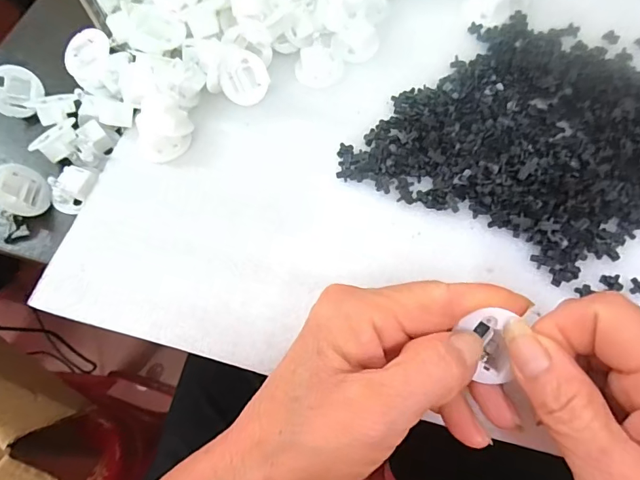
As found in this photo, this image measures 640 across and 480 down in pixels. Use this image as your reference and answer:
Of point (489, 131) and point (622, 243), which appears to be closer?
point (622, 243)

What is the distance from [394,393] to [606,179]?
18.4 centimetres

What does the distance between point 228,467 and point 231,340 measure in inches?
2.91

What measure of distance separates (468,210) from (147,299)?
7.22 inches

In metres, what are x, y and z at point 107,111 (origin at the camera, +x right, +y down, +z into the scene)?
(-0.137, -0.083, 0.287)

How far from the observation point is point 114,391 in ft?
3.098

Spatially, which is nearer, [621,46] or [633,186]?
[633,186]

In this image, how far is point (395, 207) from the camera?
253 mm

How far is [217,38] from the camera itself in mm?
280

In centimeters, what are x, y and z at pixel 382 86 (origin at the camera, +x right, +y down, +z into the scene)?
(4.1, -10.1, 29.1)

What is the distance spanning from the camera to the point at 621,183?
243 mm

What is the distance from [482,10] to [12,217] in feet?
1.099

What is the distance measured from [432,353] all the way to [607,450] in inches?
2.46

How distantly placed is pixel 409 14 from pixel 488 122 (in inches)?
4.43

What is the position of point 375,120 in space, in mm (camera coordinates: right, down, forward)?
(35, -75, 278)

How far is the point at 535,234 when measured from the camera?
23.5cm

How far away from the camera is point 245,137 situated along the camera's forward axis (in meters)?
0.281

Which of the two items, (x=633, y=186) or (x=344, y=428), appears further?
(x=633, y=186)

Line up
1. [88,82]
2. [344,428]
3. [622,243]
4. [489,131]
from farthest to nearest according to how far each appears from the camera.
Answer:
[88,82] > [489,131] > [622,243] > [344,428]

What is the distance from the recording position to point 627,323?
0.154 metres

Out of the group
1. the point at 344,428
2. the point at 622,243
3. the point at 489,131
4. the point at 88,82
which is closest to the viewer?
the point at 344,428

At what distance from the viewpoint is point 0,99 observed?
0.299 m

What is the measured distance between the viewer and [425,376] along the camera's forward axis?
0.152 metres
